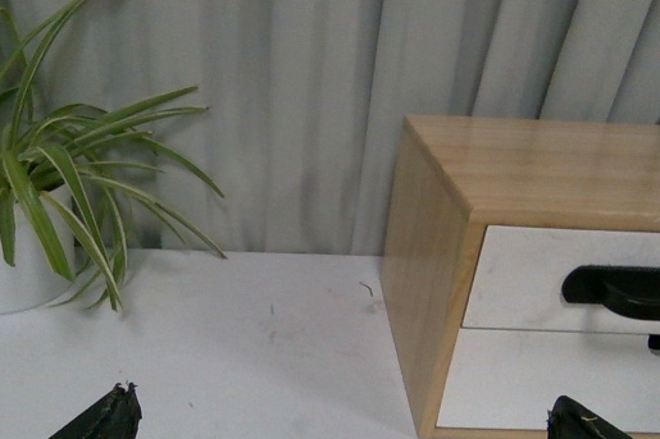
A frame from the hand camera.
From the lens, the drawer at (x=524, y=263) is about 336 millimeters away.
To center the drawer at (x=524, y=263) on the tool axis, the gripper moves 146 millimeters right and 86 millimeters down.
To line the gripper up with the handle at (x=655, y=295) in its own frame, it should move 229 millimeters right and 101 millimeters down.
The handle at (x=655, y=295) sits 328 millimeters from the camera.
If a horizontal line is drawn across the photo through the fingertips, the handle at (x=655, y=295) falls above it.
